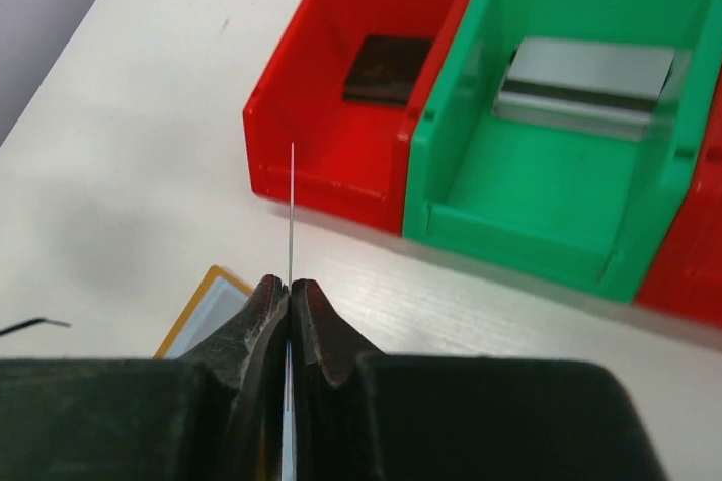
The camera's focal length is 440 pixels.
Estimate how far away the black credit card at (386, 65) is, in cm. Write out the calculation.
Real size ≈ 6.0 cm
Edges: (371, 103), (399, 36)
Size in the image = sqrt((399 - 371)^2 + (103 - 36)^2) = 73 px
Distance = focal length * real size / size in the image = 440 * 6.0 / 73 = 36.2 cm
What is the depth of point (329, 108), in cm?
35.8
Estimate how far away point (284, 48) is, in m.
0.30
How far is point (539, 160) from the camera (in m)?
0.28
